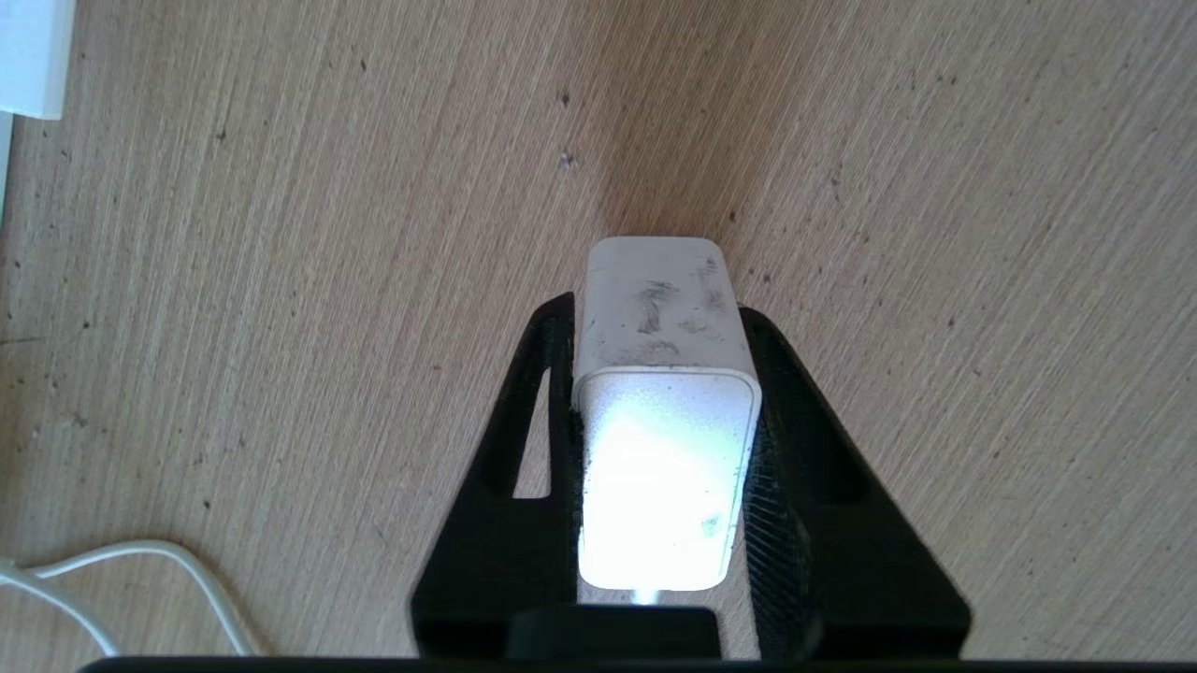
Input: More than 0.04 m wide: is that true of the white adapter at x=667, y=389? True or false?
Output: False.
Input: Actual length of the white adapter at x=667, y=389, please. A rough figure will do.
Output: 0.07 m.
